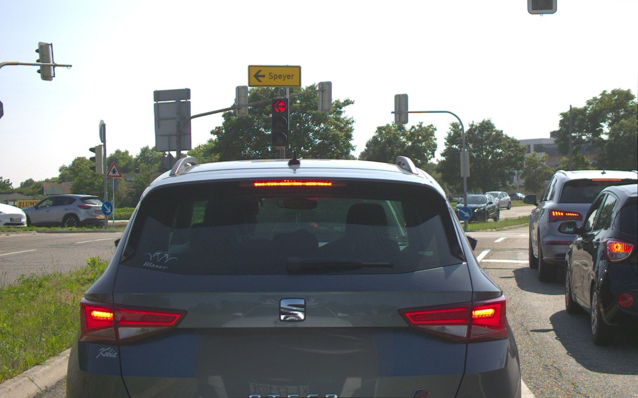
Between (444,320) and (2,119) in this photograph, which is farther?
(2,119)

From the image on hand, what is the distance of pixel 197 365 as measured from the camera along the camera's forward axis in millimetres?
3989

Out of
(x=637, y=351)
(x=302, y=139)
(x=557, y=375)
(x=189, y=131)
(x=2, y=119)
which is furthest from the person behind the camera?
(x=302, y=139)

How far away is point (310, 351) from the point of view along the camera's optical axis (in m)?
4.02

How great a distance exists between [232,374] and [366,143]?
66453 millimetres

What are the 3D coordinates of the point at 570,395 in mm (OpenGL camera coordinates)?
(1778, -1401, -7994)

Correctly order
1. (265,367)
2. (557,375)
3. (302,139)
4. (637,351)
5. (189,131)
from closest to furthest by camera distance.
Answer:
(265,367) < (557,375) < (637,351) < (189,131) < (302,139)

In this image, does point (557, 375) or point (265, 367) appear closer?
point (265, 367)

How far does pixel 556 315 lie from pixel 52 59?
30.9m

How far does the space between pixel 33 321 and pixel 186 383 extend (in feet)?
23.6

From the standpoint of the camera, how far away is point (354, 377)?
4000 mm

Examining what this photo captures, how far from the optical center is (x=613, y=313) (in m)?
9.97

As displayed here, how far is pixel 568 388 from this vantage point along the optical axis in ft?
27.2

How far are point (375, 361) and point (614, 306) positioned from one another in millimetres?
6492

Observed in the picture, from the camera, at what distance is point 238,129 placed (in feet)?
224

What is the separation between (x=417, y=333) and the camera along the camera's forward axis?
4.01 meters

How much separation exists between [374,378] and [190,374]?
2.13 feet

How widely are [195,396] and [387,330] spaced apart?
707 mm

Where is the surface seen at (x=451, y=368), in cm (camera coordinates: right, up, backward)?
(48, -62, -406)

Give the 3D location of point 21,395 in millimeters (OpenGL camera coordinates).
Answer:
(-1978, -1342, -7635)

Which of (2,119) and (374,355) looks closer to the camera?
(374,355)

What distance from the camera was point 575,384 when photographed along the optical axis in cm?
845

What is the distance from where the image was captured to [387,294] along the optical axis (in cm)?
401
